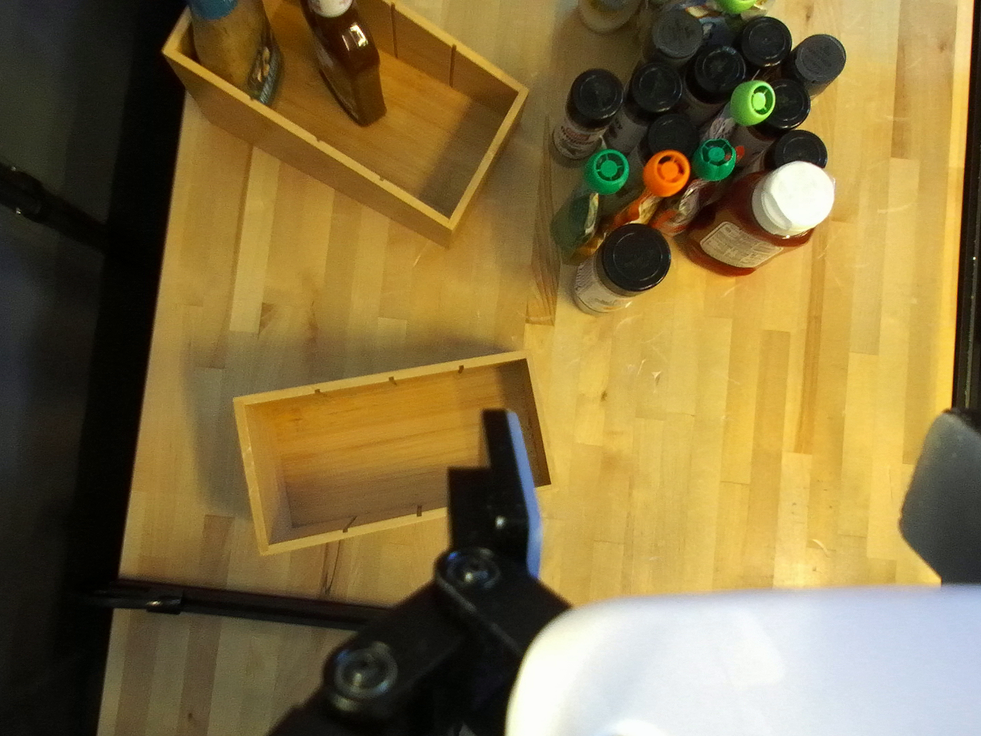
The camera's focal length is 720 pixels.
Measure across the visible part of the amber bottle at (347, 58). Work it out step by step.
Physical size ≈ 5.2 cm
Edges: (319, 67), (377, 50)
Size in the image = √((377 - 319)² + (67 - 50)²) = 60 px
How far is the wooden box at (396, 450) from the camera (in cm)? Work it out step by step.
Physical size ≈ 26.4 cm
Edges: (246, 476), (540, 426)
Size in the image = √((540 - 246)² + (476 - 426)²) = 298 px
Depth = focal length · physical size / size in the image = 720 · 26.4 / 298 = 63.8 cm
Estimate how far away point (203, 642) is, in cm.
66.9
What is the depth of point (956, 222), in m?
0.692
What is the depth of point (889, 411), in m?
0.678
